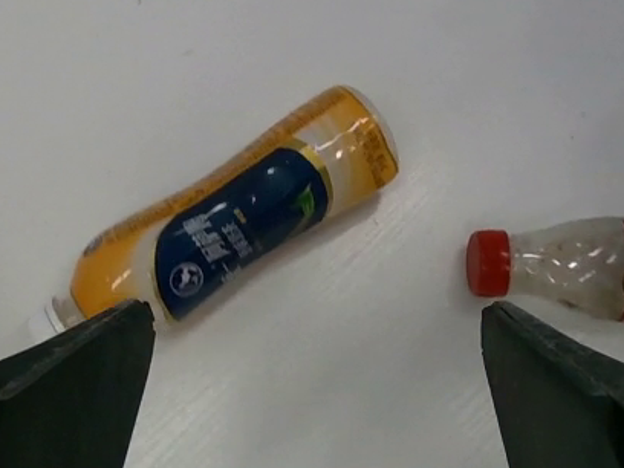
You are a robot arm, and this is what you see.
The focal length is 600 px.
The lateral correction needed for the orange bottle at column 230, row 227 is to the left.
